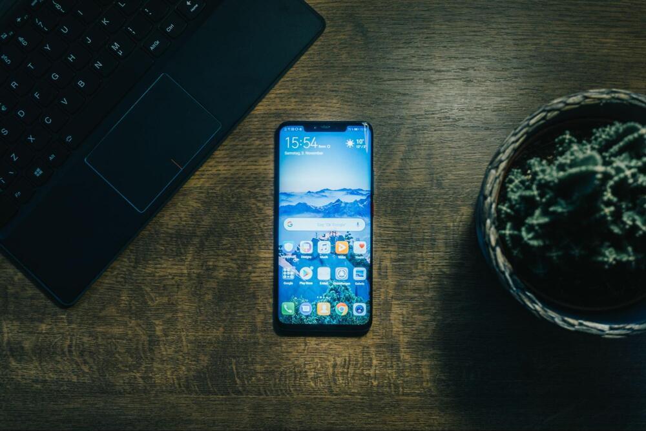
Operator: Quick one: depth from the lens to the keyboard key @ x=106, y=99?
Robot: Somewhere near 0.494 m.
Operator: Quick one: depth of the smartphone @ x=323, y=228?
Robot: Somewhere near 0.503 m.
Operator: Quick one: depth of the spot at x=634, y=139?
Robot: Somewhere near 0.390 m.
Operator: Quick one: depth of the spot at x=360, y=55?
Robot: Somewhere near 0.503 m.
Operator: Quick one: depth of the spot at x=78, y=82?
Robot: Somewhere near 0.491 m.
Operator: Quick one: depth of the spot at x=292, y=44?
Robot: Somewhere near 0.501 m.
